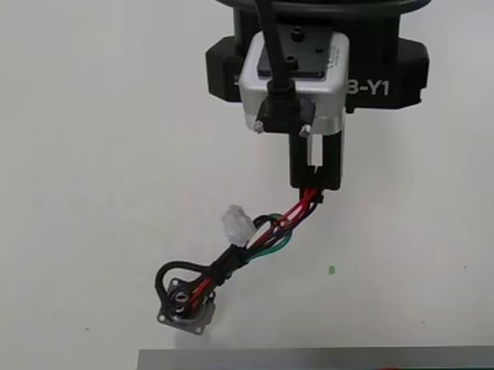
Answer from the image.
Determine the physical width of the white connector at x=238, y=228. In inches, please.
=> My estimate is 0.7 in.
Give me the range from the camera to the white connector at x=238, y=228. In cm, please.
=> The camera is 28.9 cm from the white connector at x=238, y=228.
